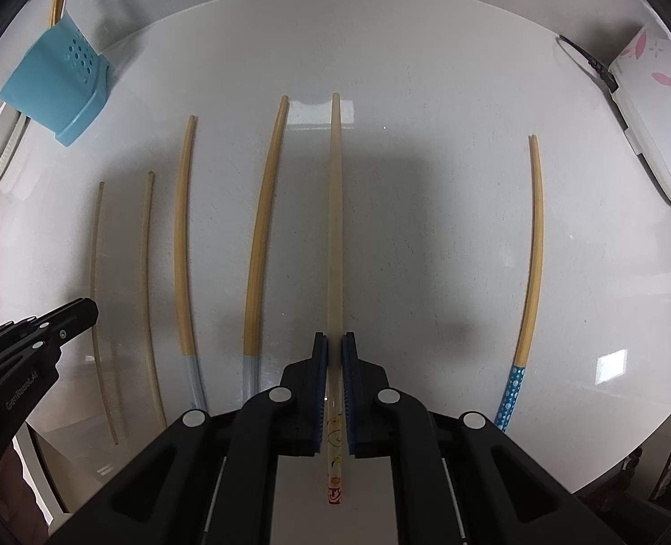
In camera coordinates, pixel [492, 340] has a depth of 0.134 meters.
The camera depth at pixel [523, 165] is 0.149 meters.
Pixel [292, 393] lies at roughly 0.074 meters from the camera.
